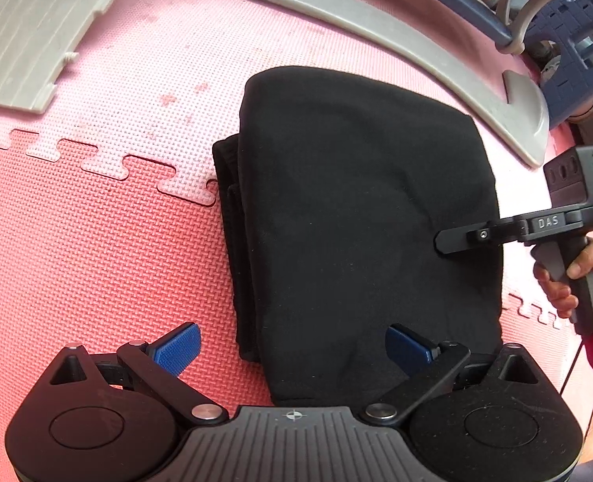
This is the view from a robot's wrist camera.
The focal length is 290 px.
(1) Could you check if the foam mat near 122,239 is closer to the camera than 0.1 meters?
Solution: No.
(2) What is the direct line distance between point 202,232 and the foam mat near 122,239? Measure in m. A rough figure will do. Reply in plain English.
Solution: They're about 0.08 meters apart.
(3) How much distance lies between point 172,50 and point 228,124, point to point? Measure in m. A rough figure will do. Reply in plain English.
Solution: 0.15 meters or so.
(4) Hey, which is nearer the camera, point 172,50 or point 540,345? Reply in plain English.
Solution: point 172,50
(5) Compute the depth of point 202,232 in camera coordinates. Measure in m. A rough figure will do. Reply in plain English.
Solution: That's 0.27 meters.
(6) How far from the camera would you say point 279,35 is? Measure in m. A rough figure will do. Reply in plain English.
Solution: Close to 0.36 meters.
